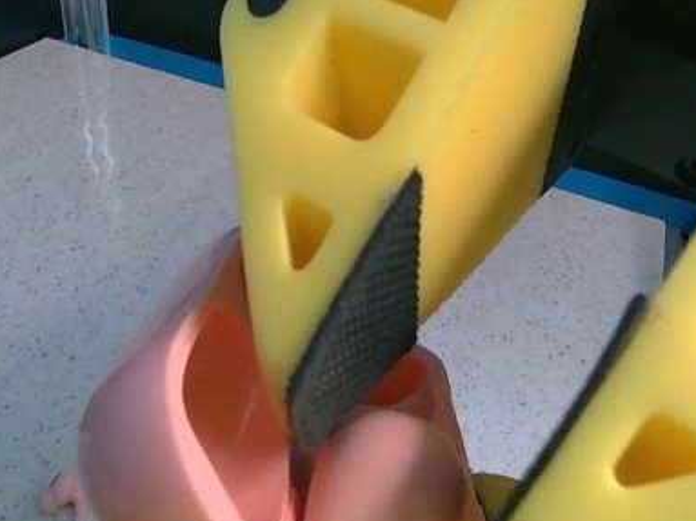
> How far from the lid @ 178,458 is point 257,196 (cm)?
2.2
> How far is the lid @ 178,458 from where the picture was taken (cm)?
5.2
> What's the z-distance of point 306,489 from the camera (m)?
0.069
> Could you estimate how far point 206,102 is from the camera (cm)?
73.6
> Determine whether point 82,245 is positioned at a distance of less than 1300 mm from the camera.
yes
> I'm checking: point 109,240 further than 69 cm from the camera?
no
